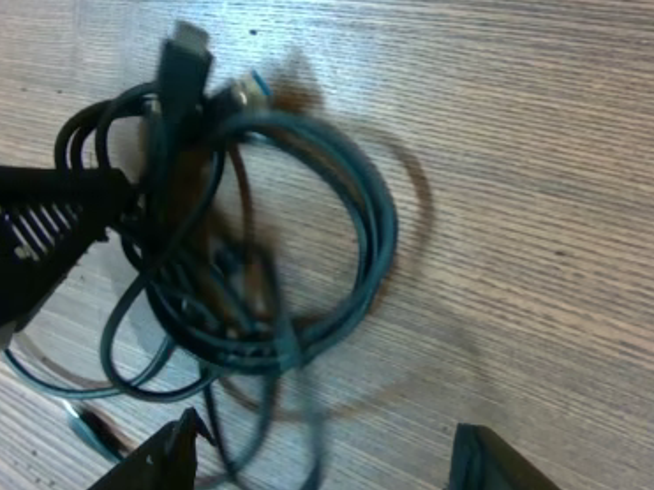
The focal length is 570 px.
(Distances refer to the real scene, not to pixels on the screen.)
The vector from pixel (148, 90) to pixel (184, 55) has a length of 0.028 m.
From the lens, pixel (231, 485) is about 0.302 m away.
Pixel (371, 178) lies at roughly 0.238 m from the camera.
Pixel (268, 55) lies at roughly 0.252 m from the camera.
The distance from the camera to pixel (148, 90) is 0.277 m.
A straight line from pixel (231, 485) to pixel (371, 178) would be 0.181 m long.
